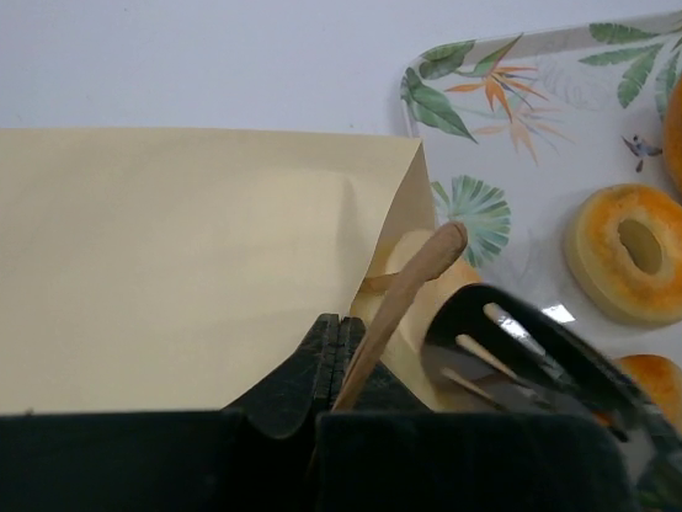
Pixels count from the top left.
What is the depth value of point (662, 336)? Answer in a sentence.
It's 31.6 cm away.
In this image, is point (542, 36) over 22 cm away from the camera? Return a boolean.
true
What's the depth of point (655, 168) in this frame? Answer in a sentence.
It's roughly 35.1 cm from the lens.
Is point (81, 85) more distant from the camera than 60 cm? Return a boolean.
false
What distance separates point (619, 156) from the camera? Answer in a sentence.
I'd say 35.6 cm.
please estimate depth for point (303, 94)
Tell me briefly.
38.9 cm.
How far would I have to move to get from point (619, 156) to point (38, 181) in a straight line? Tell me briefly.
Looks like 39.6 cm.
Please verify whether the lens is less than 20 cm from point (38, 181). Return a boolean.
false
